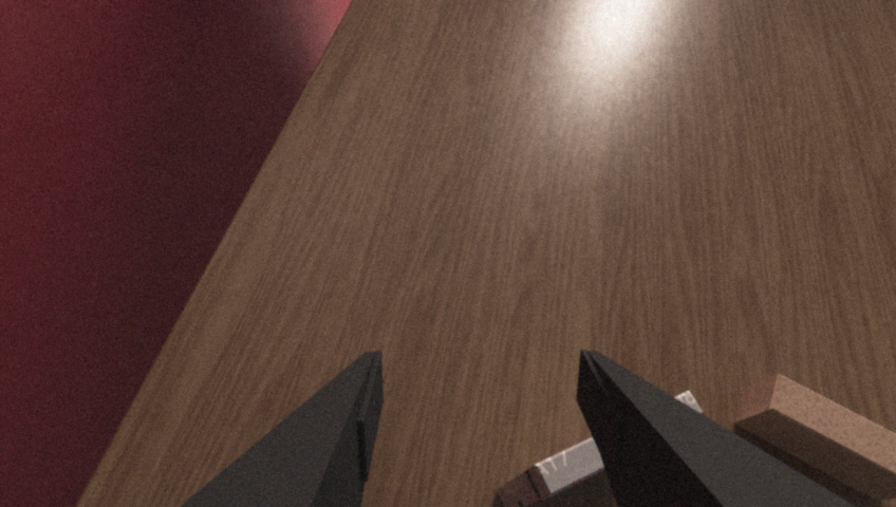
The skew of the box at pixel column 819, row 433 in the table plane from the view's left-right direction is 30°.
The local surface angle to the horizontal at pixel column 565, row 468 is 0°.
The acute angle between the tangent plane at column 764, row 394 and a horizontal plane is 90°.
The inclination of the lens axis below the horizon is 59°.
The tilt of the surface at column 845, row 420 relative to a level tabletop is 0°.
